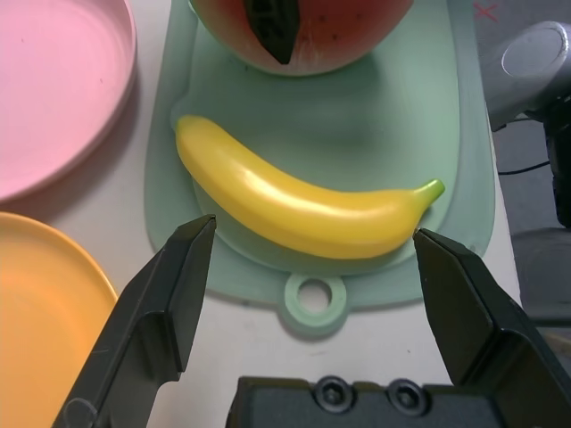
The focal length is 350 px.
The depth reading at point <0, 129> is 0.24 meters.
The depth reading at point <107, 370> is 0.07 meters.
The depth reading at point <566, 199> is 0.40 meters.
